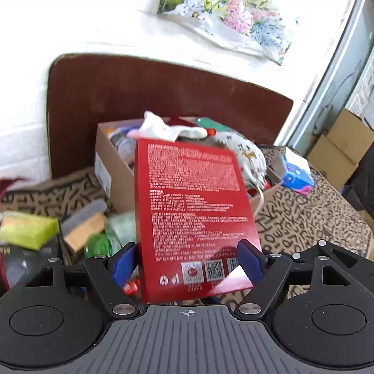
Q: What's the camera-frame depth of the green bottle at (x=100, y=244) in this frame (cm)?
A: 23.5 centimetres.
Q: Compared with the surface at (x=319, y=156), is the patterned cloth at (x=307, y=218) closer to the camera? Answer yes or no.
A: Yes.
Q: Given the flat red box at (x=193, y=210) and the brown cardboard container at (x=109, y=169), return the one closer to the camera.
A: The flat red box.
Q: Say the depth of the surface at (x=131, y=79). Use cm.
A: 36.9 centimetres.
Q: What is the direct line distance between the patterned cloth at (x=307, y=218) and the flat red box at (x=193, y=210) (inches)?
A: 22.1 inches.
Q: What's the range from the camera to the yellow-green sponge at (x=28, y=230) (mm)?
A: 231 millimetres.
